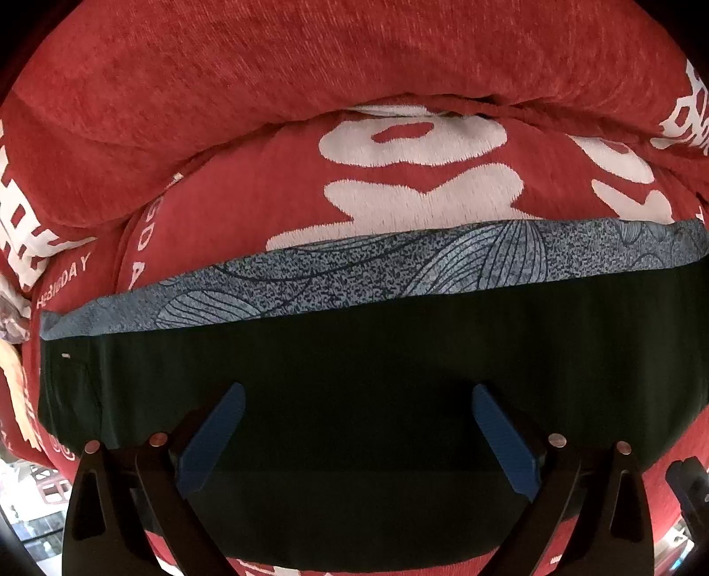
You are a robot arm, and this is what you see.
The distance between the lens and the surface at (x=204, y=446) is 63 mm.
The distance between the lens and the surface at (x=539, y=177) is 132 mm.
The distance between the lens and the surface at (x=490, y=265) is 114 mm.
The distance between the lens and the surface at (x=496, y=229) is 114 mm.
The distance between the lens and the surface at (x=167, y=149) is 164 mm.
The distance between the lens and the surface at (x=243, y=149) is 193 mm.
